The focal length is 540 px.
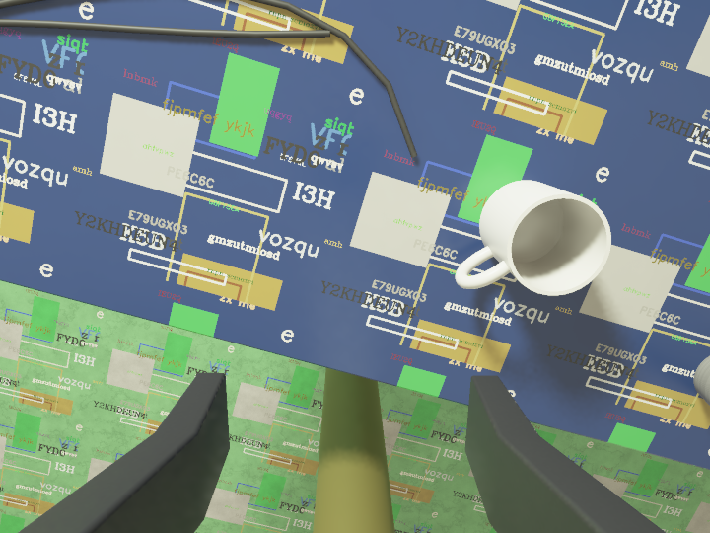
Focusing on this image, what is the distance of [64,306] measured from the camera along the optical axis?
4.472 ft

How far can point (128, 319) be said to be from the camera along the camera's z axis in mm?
1375

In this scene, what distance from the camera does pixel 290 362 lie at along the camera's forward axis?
1.416 meters

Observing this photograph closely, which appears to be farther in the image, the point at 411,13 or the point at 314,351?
the point at 314,351

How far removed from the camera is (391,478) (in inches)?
59.77

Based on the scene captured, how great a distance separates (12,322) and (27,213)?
1.126 metres

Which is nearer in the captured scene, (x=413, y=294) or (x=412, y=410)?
(x=413, y=294)

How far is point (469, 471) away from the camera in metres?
1.516

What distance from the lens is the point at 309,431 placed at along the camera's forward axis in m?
1.473

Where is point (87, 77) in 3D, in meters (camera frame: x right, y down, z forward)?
(-0.207, -0.146, 0.414)

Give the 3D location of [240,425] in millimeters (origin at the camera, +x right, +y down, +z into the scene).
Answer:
(-314, 435, 1465)

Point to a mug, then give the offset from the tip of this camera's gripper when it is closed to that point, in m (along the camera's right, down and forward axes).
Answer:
(541, 240), offset (0.159, -0.060, 0.311)

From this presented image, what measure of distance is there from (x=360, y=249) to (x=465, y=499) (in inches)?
52.09

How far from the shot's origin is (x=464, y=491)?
1.534 m

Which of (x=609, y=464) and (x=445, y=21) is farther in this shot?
(x=609, y=464)

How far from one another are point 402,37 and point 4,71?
1.007ft

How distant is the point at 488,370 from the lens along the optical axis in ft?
1.600

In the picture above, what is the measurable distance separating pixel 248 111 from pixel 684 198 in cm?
36.6
